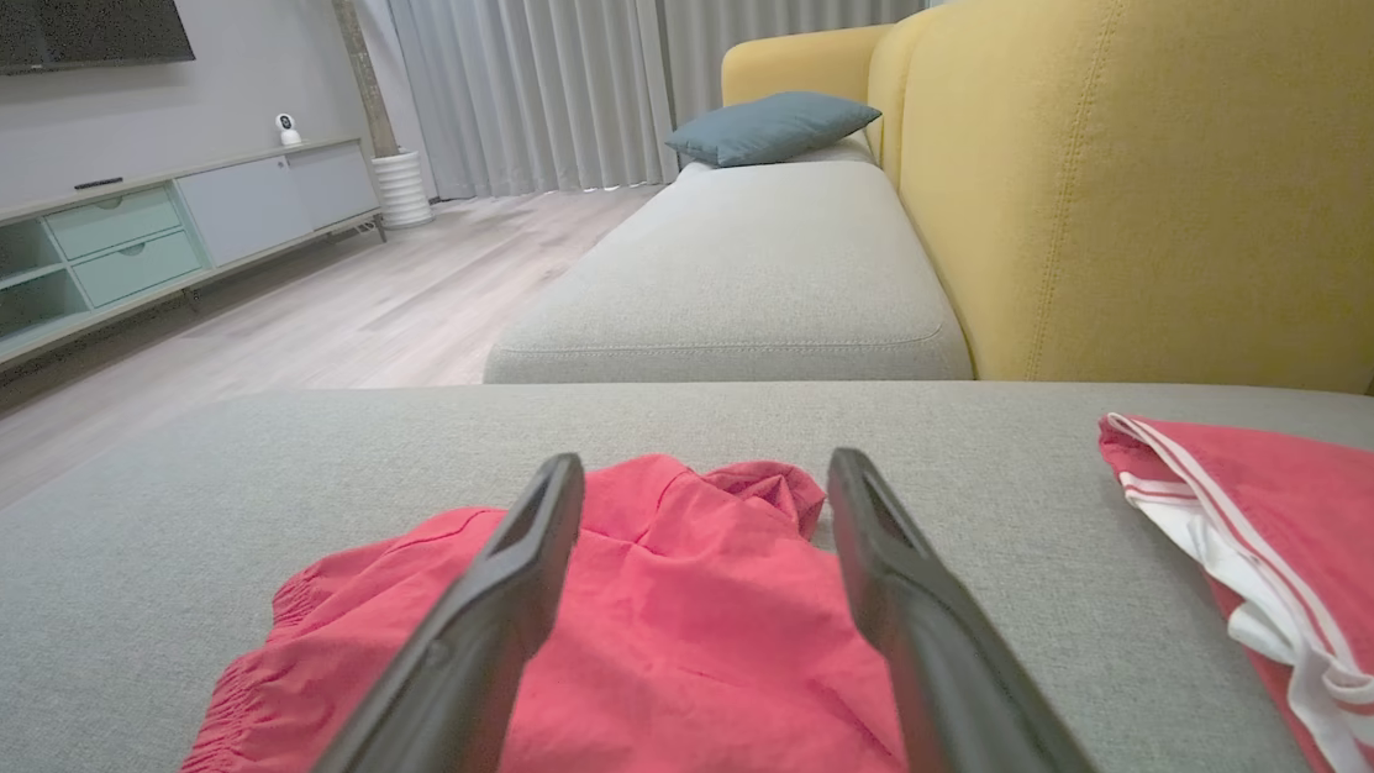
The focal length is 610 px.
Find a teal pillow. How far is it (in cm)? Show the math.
Pixel: (764, 130)
Endpoints: (680, 152), (865, 105)
Span in pixels = √((865 − 680)² + (152 − 105)²) = 191 px
True span ≈ 53.1 cm
Distance from the camera = focal length × true span ÷ span in pixels = 610 × 53.1 ÷ 191 = 169.6 cm
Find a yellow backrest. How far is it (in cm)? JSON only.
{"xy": [1182, 130], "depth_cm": 42.7}
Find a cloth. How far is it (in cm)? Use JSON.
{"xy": [704, 701], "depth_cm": 19.0}
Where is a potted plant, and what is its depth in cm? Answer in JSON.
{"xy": [396, 171], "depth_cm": 319.5}
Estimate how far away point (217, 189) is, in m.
2.182
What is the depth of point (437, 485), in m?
0.381
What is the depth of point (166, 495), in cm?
42.0
